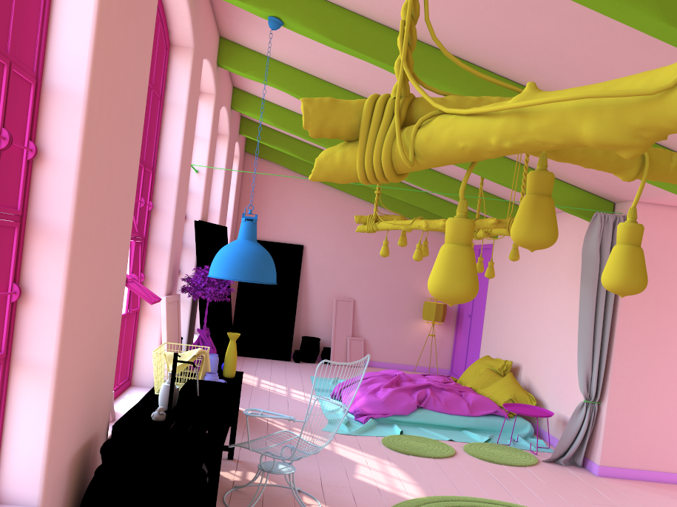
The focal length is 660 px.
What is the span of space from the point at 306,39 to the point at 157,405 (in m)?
3.49

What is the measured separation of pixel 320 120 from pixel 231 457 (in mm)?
5104

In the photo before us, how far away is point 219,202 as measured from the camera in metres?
9.20

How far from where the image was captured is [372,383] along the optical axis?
897cm

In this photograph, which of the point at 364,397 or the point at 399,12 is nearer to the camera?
the point at 399,12

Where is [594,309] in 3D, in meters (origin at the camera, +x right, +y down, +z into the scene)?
(2.72, 0.59, 6.99)

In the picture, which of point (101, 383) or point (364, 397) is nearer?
point (101, 383)

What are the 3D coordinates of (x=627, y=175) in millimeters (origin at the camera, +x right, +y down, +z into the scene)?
(686, -185, 1576)

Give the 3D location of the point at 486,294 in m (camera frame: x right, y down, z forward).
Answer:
(2.54, 0.71, 11.27)

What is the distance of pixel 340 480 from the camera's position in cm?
577

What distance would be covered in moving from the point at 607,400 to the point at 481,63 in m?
3.96

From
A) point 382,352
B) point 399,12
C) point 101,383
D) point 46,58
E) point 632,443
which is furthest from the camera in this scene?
point 382,352

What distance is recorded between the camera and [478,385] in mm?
9144

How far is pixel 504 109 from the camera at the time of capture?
1119 mm

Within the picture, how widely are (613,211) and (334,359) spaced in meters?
6.47

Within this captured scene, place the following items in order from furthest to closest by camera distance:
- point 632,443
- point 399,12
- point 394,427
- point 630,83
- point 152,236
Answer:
1. point 394,427
2. point 632,443
3. point 152,236
4. point 399,12
5. point 630,83

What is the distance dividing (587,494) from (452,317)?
676 centimetres

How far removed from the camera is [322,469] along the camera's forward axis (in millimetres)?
6006

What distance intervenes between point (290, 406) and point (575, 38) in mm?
5833

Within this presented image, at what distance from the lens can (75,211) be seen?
280cm

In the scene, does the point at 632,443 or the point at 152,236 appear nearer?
the point at 152,236

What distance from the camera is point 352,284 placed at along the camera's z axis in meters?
12.7

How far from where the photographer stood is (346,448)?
6.78 metres
